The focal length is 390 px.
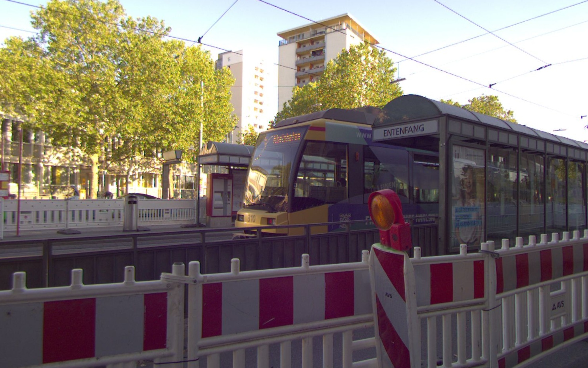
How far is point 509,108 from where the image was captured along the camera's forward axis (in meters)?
68.7

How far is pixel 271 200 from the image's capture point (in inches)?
304

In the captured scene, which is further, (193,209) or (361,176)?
(193,209)

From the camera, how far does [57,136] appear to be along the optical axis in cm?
3120

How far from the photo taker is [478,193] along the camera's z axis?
7464 mm

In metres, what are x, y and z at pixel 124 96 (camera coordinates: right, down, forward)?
(-13.54, -6.72, 30.69)

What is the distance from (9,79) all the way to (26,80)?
50.8 inches

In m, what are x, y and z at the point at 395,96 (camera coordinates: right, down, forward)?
(1.93, -1.60, 7.44)

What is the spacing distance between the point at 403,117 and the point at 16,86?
91.3 ft

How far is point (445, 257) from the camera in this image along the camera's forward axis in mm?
6742

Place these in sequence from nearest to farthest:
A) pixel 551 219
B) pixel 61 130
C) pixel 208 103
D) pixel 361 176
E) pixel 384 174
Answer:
pixel 551 219 → pixel 361 176 → pixel 384 174 → pixel 61 130 → pixel 208 103

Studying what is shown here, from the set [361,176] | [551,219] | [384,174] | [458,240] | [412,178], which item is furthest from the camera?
[412,178]

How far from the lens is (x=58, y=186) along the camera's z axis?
38545 millimetres

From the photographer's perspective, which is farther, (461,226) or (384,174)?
(384,174)

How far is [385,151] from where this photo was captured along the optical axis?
9174 mm

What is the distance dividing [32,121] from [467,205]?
1261 inches

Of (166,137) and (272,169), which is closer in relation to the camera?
(272,169)

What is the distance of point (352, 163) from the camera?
27.9 feet

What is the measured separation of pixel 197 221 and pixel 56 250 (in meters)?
6.15

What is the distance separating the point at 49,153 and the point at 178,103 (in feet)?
49.5

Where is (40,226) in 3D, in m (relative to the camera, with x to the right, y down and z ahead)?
(-7.83, 1.24, 11.73)

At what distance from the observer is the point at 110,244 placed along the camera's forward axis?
394 inches

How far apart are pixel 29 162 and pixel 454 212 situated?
132 ft
